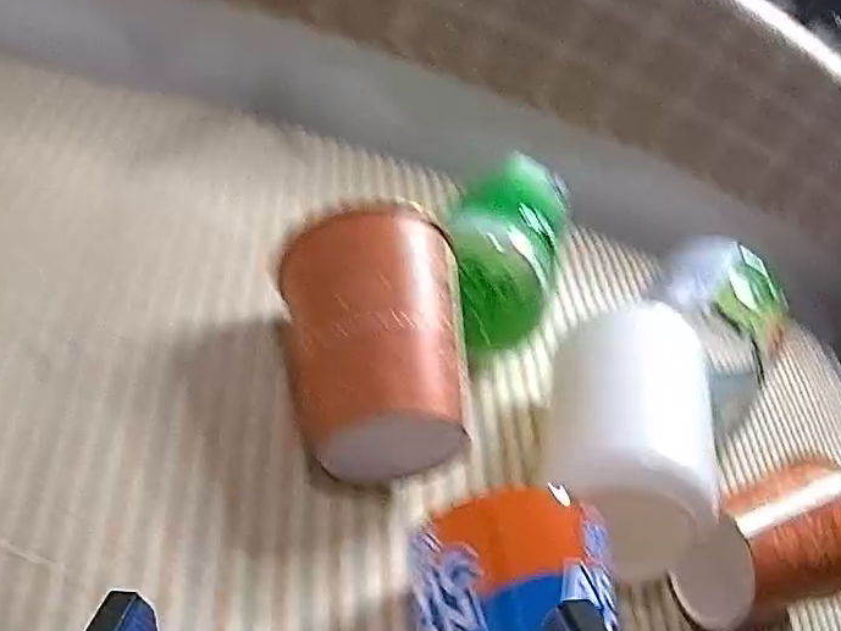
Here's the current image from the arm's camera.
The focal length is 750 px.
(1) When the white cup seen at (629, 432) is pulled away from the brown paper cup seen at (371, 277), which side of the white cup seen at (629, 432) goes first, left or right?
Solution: right
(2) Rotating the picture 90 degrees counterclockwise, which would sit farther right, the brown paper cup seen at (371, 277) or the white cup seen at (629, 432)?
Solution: the white cup
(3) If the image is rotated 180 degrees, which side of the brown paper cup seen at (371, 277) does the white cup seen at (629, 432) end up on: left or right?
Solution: left
